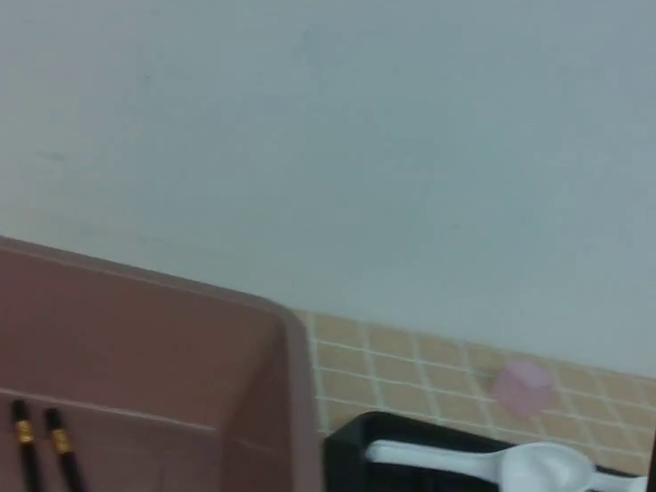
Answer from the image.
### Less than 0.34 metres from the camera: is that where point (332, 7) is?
No.

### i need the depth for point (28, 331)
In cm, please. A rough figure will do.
47 centimetres.

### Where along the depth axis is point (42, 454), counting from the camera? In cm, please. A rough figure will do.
46 centimetres.

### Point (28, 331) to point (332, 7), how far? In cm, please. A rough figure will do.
28 centimetres.

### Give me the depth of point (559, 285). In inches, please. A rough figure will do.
27 inches.

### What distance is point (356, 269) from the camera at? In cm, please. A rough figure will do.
65 centimetres.

